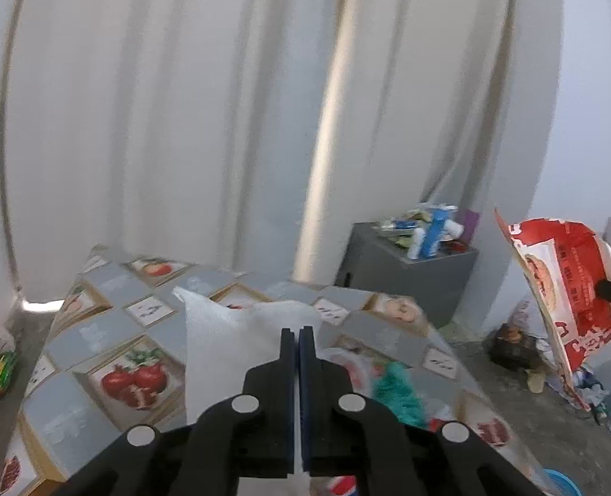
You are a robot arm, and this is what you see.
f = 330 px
In the comparison between the point at column 441, row 362 and the bag at pixel column 565, row 290, the closer to the camera is the bag at pixel column 565, row 290.
In the comparison between the point at column 475, row 340 and the Pepsi cup at pixel column 341, row 489, the closer to the camera is the Pepsi cup at pixel column 341, row 489.
In the comparison between the table at pixel column 87, row 408 and the green wrapper at pixel column 398, row 390, the closer to the camera is the table.
In the comparison between the point at column 384, row 27 and the point at column 514, row 50, the closer to the camera is the point at column 384, row 27.
In the comparison between the point at column 141, row 228 and the point at column 465, row 301, the closer to the camera is the point at column 141, row 228.
